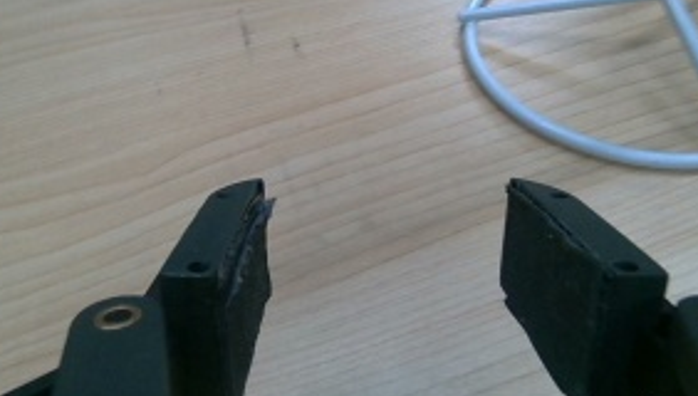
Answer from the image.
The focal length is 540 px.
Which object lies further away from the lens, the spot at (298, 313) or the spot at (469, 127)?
spot at (469, 127)

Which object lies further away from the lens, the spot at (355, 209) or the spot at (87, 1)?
spot at (87, 1)

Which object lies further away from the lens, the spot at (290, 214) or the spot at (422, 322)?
spot at (290, 214)

